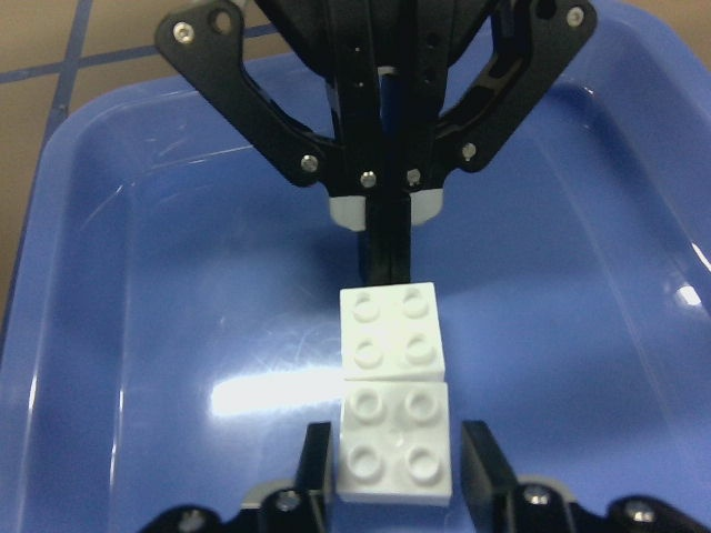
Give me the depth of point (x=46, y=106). Roughly 276 millimetres.
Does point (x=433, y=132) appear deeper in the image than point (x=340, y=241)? No.
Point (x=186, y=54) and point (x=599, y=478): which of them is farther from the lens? Point (x=599, y=478).
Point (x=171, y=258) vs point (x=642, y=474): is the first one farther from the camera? Yes.
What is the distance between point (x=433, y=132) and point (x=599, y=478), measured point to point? Roughly 116 millimetres.
